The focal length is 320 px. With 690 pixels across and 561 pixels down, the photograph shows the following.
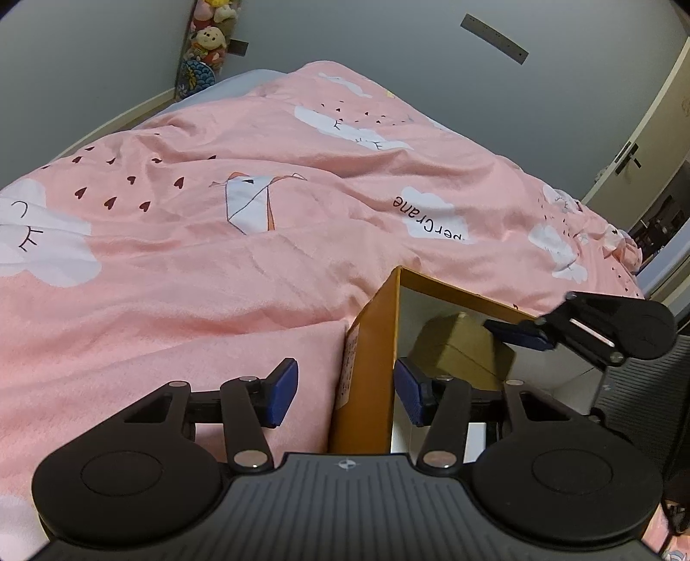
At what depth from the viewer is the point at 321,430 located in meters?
0.200

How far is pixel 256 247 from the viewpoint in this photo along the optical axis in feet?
0.843

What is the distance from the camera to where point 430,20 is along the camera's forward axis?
115.8 cm

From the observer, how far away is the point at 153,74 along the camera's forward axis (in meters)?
1.146

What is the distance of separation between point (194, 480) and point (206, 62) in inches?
71.86

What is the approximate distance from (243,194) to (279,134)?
0.155 meters

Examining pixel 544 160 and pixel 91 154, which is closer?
pixel 91 154

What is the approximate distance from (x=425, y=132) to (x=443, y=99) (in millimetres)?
1132

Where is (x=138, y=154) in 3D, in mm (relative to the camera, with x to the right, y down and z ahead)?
(-231, -154, 295)

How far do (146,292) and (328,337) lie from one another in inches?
5.41

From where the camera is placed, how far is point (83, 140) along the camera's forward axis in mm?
932

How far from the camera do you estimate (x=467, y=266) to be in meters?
0.418

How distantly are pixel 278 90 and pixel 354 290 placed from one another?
0.511 meters

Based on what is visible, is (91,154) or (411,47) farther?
(411,47)

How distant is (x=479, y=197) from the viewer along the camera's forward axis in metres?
0.516

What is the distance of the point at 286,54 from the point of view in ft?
4.481

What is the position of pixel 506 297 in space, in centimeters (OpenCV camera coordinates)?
(22.7, 0.8, 41.9)

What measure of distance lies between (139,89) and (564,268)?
1783mm

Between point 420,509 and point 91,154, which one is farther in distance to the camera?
point 91,154

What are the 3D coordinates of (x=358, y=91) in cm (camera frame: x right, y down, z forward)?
(4.1, -53.5, 76.2)

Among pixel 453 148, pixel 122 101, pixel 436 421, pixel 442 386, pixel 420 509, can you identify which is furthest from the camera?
pixel 122 101

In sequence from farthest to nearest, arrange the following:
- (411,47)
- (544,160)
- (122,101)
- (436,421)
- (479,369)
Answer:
(544,160) → (411,47) → (122,101) → (479,369) → (436,421)

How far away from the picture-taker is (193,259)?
0.765 feet
